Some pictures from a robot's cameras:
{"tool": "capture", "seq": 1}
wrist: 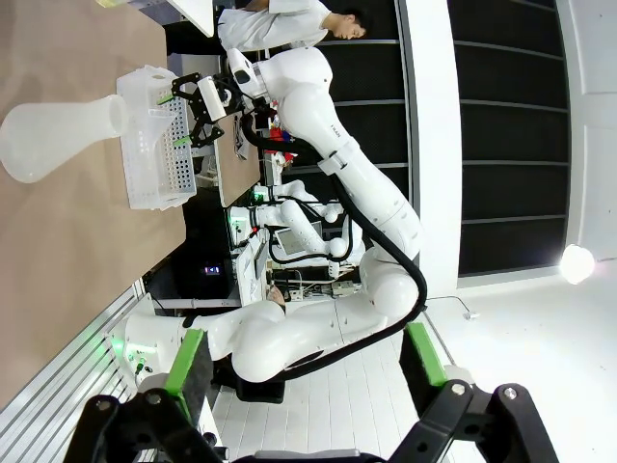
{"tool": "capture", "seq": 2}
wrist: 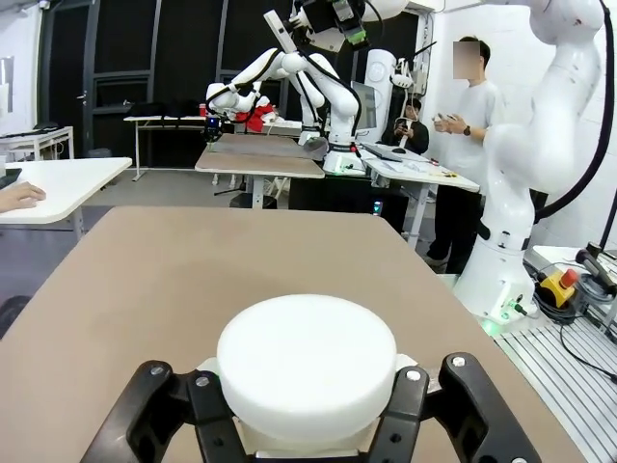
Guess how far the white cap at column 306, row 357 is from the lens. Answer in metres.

0.09

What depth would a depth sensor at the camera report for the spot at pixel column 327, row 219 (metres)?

0.71

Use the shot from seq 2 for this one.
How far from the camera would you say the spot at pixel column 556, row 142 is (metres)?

0.47

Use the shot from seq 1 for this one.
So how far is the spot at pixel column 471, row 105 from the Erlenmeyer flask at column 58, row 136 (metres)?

4.77

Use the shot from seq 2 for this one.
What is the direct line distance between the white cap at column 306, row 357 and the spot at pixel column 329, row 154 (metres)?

1.70

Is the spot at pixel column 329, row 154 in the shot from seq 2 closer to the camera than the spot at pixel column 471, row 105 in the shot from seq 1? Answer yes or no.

yes

